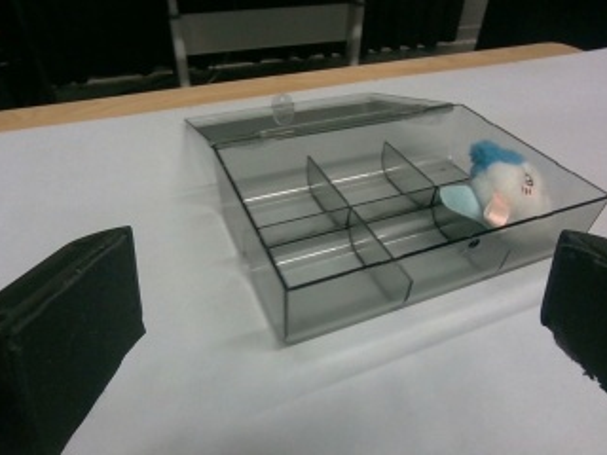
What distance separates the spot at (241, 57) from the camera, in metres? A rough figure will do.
2.02 m.

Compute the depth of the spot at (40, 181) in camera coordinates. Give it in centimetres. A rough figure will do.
29 cm.

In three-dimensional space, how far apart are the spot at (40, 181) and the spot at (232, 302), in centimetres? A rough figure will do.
18 cm.

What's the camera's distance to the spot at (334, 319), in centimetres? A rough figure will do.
19 cm.

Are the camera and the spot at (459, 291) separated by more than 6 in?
Yes.

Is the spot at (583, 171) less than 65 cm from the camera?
Yes.

